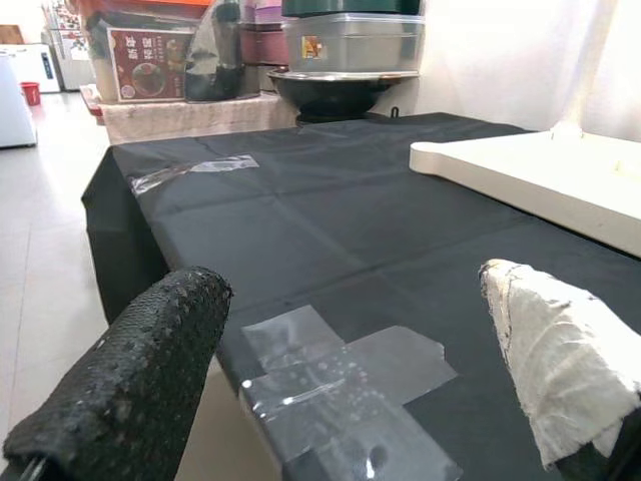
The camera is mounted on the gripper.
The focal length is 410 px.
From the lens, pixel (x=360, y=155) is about 668mm away.
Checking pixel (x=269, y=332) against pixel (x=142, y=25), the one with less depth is pixel (x=269, y=332).
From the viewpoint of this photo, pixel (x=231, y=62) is 1232mm away.
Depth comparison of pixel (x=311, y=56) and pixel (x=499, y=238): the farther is pixel (x=311, y=56).
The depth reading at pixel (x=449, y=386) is 235mm.
